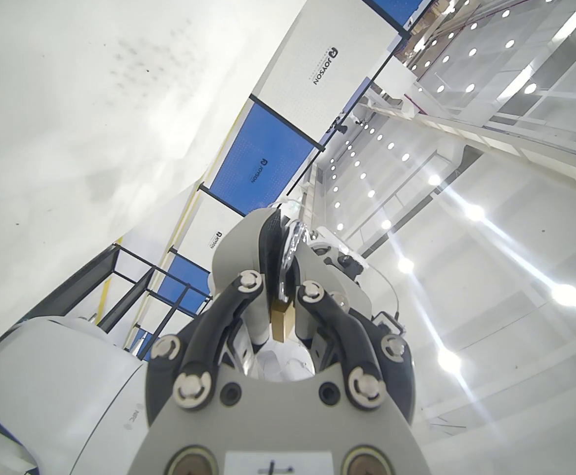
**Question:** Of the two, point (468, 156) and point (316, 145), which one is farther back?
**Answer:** point (468, 156)

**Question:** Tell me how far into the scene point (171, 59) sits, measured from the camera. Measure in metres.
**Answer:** 0.20 m

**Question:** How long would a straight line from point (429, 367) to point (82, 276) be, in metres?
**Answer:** 8.80 m

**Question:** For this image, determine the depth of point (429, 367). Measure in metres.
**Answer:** 7.08 m

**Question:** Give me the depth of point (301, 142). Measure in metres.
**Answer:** 2.94 m

